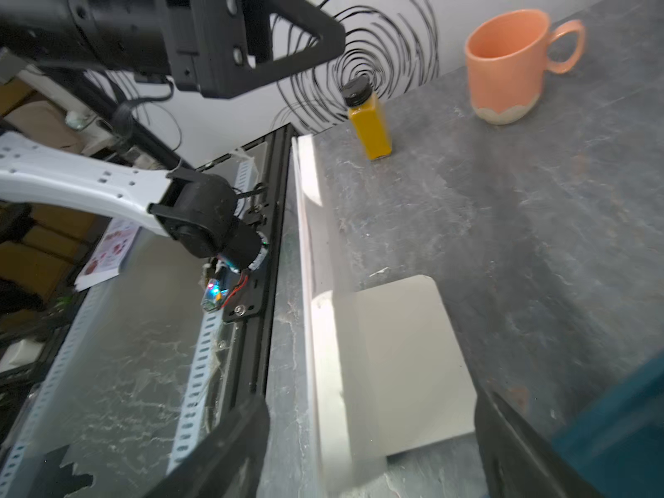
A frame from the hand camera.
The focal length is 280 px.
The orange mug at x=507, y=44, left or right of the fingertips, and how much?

It's 6.9 in to the right.

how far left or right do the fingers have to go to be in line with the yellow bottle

Approximately 0.4 in to the left.

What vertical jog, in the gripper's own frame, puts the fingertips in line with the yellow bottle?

I'd say 2.7 in up.

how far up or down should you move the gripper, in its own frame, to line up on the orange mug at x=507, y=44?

It's 5.8 in up in the gripper's frame.

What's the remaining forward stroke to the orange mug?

About 14.9 in, forward only.

